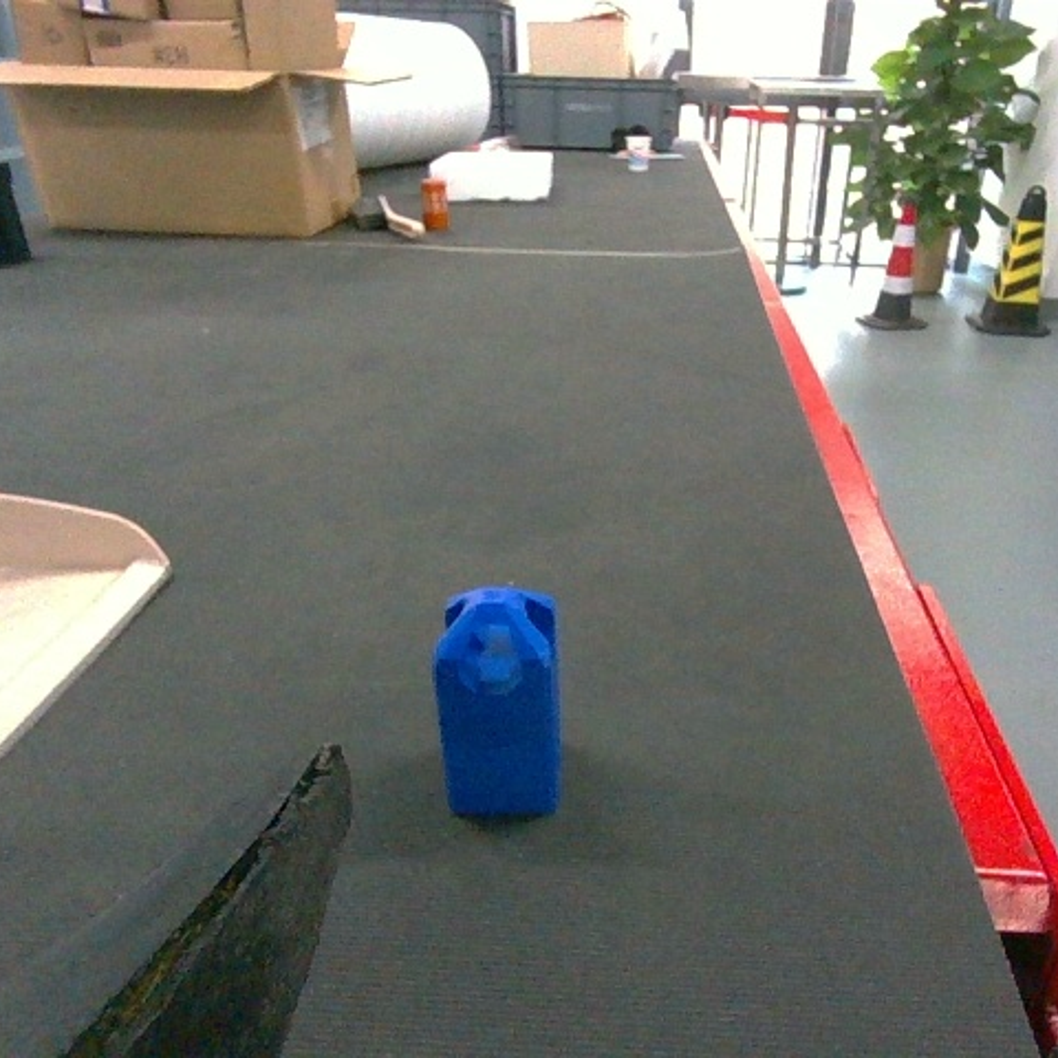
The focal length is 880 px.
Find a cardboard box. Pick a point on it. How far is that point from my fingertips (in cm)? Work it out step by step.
Where the fingertips would meet: pixel (709, 750), depth ≈ 10.1 cm
Cardboard box: pixel (166, 45), depth ≈ 136.1 cm
Forward = object depth - fingertip depth = 136.1 - 10.1 = 126.0 cm
Right of the fingertips ≈ -73.2 cm
Down from the fingertips ≈ -81.3 cm
Distance = sqrt(forward^2 + right^2 + down^2) = sqrt(126.0^2 + (-73.2)^2 + (-81.3)^2) = 166.9 cm
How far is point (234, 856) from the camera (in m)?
0.077
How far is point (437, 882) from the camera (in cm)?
33.9
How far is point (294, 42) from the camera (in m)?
1.374
